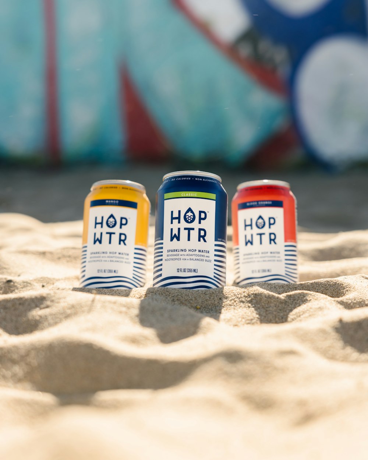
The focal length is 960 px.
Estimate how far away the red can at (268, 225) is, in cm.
90.2
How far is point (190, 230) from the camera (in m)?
0.862
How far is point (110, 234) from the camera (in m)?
0.881
